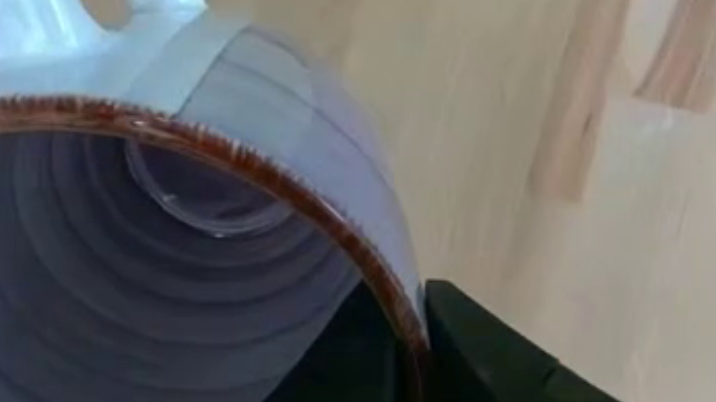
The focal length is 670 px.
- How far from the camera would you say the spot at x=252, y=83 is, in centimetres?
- ~9.4 centimetres
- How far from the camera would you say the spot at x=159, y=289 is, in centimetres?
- ~13.6 centimetres
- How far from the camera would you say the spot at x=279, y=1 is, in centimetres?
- ~25.1 centimetres
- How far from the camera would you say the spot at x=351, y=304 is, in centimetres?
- ~9.3 centimetres
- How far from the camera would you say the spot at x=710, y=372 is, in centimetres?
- ~27.2 centimetres
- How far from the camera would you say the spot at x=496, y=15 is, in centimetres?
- ~23.5 centimetres
